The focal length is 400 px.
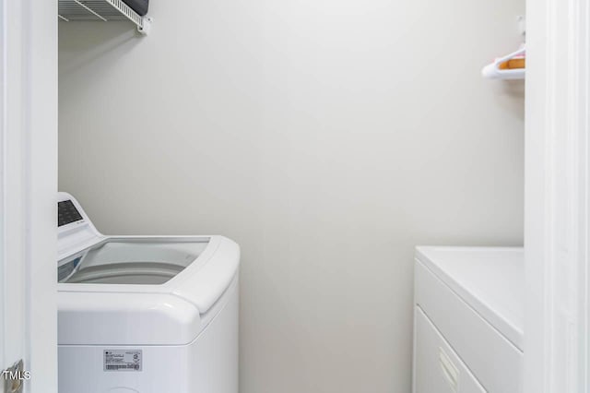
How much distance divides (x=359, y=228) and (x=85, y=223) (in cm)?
96

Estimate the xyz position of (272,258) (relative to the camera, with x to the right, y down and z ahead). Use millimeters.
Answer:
(-85, 235, 1519)

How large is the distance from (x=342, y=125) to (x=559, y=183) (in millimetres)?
1027

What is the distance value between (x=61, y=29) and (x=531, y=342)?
1731 millimetres

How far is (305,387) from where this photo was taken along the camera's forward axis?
153cm

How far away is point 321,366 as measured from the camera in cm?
153

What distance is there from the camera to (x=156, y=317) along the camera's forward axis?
0.71 metres

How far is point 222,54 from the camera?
149 centimetres

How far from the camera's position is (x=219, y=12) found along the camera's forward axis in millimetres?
1483

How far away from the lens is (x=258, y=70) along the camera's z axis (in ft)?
4.89

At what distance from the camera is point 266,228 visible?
151 centimetres

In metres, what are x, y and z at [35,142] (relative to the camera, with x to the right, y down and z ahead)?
(-0.30, -0.06, 0.47)

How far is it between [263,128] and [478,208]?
85cm

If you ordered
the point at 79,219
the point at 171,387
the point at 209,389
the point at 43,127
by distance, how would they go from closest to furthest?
the point at 43,127 < the point at 171,387 < the point at 209,389 < the point at 79,219

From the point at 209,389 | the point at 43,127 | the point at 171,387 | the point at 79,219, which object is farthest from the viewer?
the point at 79,219

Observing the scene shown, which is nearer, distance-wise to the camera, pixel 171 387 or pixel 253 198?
pixel 171 387

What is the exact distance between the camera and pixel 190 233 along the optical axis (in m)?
1.52

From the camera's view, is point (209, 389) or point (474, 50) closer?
point (209, 389)

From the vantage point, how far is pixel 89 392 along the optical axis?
0.72 meters

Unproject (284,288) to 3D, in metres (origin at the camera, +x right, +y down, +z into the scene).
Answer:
(-0.04, 0.35, 1.52)

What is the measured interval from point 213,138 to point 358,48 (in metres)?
0.63

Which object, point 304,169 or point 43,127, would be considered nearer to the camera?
point 43,127

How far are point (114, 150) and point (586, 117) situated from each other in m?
1.47
